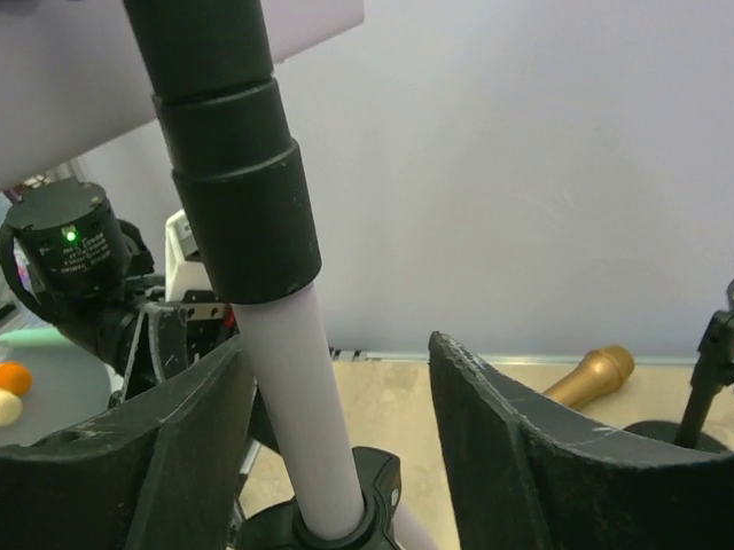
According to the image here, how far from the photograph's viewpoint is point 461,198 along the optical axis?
0.602m

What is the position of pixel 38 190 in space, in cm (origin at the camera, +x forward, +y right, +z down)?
(29.3, -20.0, -5.1)

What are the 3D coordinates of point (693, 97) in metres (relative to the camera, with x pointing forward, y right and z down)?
(0.504, 0.322, -0.175)

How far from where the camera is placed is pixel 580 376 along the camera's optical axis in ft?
1.824

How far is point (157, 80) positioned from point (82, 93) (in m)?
0.032

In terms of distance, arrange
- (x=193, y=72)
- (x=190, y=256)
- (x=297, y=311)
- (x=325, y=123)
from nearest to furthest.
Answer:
(x=193, y=72)
(x=297, y=311)
(x=190, y=256)
(x=325, y=123)

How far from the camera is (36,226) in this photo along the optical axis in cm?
26.5

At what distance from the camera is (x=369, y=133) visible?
1.908ft

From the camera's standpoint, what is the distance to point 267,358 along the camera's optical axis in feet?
0.380

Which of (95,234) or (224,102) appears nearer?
(224,102)

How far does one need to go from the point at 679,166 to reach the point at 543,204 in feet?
0.457

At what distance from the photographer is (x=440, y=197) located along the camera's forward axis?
605mm

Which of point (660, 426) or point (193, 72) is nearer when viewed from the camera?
point (193, 72)

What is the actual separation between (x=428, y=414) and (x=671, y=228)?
34.6 centimetres

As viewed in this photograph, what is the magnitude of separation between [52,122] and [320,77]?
491mm

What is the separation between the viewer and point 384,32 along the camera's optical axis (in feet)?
1.713

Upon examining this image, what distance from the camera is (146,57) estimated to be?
87mm

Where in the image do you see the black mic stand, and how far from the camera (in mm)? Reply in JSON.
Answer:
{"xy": [702, 395], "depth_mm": 414}
